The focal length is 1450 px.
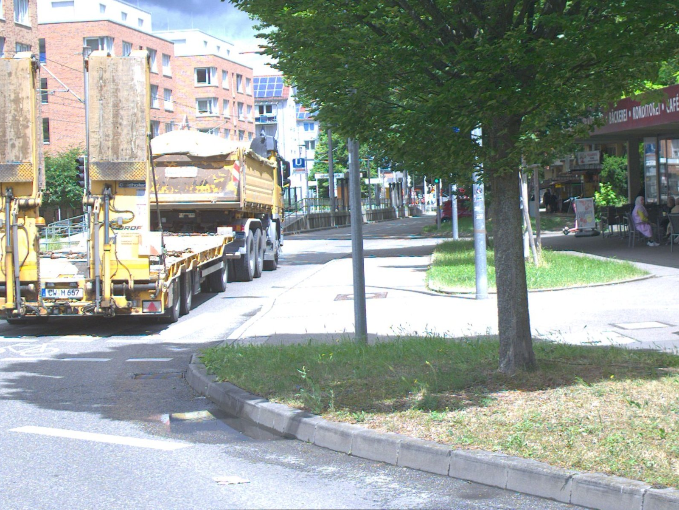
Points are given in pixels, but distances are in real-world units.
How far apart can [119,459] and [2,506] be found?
63.1 inches

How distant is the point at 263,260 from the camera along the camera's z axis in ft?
99.3

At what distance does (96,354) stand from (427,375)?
5.78 metres

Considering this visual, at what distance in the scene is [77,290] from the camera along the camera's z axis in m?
17.8

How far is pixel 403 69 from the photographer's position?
386 inches

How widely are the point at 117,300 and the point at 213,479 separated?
9.03 m

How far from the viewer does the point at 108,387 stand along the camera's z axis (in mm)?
13269

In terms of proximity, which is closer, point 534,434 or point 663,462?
point 663,462

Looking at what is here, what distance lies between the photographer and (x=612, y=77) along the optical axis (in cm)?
1079

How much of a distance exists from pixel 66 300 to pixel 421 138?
341 inches

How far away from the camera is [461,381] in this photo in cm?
1108

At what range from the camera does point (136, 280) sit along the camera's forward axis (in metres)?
17.6

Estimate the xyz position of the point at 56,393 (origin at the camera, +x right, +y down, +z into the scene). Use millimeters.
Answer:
(-2517, 1219, 12916)

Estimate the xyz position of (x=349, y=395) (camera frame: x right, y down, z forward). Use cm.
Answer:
(7, 105, 1092)

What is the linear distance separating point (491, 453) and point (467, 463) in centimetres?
17

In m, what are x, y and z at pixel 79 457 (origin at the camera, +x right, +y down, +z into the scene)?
(-1.73, 1.34, 9.70)

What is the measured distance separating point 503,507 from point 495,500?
0.39 feet

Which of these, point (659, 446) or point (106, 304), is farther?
point (106, 304)

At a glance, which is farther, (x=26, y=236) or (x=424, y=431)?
(x=26, y=236)

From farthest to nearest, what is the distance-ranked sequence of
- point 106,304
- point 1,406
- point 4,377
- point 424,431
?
point 106,304, point 4,377, point 1,406, point 424,431

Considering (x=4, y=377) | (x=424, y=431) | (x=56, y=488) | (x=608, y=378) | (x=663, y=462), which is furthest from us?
(x=4, y=377)

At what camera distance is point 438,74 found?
9.87m

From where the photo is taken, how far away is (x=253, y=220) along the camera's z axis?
1166 inches
